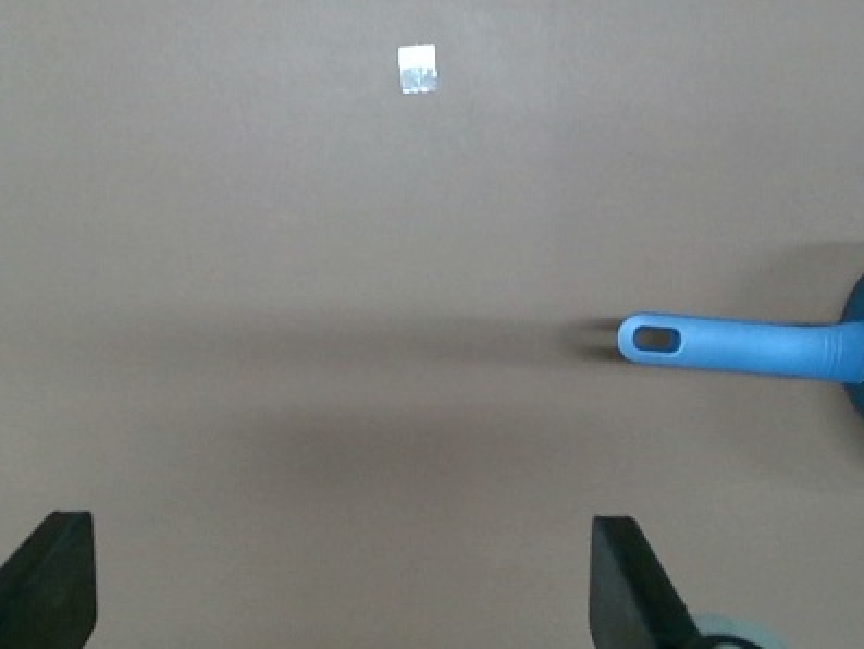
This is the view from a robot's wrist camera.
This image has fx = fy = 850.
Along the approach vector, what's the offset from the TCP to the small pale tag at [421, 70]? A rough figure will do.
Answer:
42 cm
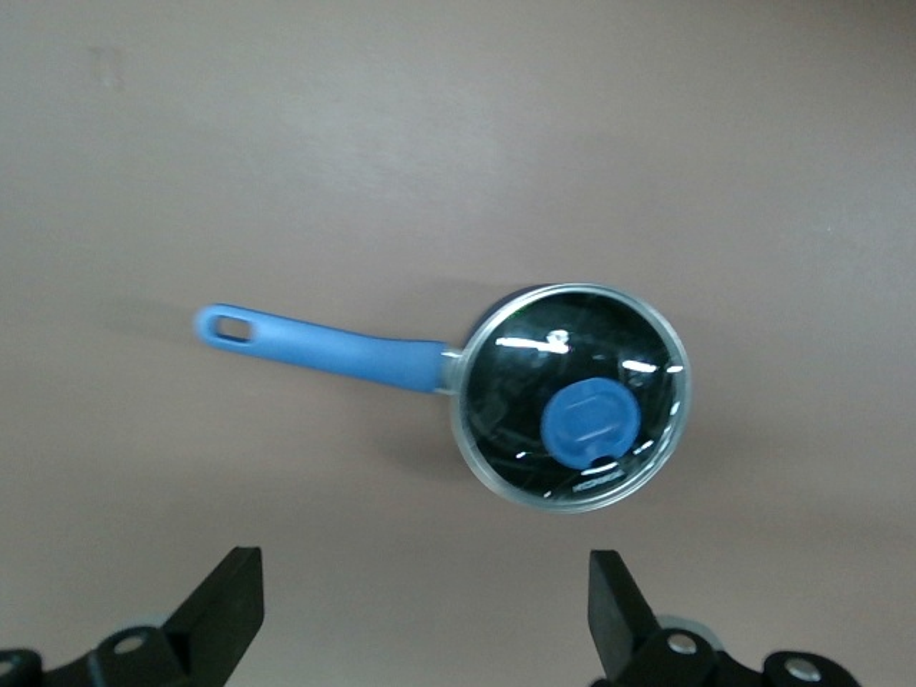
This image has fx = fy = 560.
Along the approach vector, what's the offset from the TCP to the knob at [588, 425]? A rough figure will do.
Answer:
19 cm
